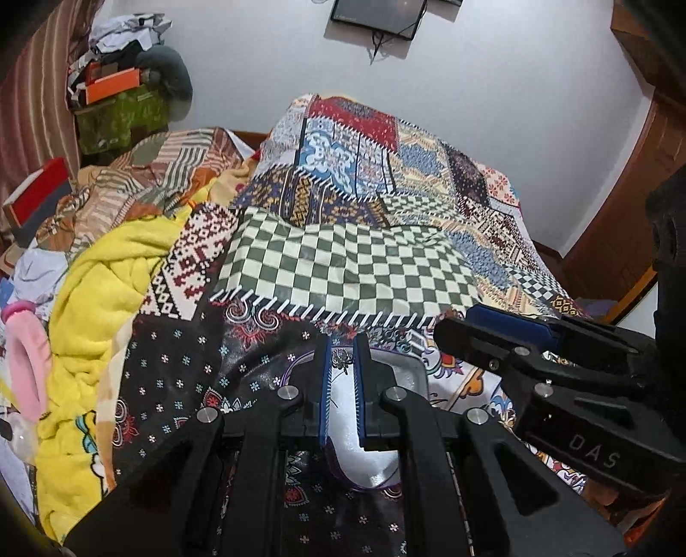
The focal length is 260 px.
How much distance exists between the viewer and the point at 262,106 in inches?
45.80

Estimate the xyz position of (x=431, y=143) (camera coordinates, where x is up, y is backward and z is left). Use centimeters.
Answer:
(36.8, -63.8, -24.4)

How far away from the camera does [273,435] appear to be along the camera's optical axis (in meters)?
0.061

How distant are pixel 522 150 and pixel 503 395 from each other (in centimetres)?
168.7

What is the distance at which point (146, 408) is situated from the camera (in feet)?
0.453

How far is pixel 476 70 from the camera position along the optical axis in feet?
3.072

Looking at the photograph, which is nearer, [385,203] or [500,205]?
[385,203]

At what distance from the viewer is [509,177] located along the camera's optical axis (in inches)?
55.23

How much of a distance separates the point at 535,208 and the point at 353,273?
199.3 cm

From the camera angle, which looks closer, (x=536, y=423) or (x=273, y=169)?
(x=536, y=423)

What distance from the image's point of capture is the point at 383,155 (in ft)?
1.864

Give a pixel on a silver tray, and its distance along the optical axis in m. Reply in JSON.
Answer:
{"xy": [412, 369], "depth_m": 0.174}

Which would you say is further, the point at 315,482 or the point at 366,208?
the point at 366,208

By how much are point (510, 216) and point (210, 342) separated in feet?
2.531

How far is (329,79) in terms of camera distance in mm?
1066

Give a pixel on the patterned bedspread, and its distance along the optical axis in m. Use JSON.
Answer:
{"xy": [356, 266], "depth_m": 0.254}

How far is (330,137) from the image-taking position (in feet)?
1.583

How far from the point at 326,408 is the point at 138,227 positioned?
1.073ft

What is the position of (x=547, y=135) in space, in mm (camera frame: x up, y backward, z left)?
(896, -1114, -1295)
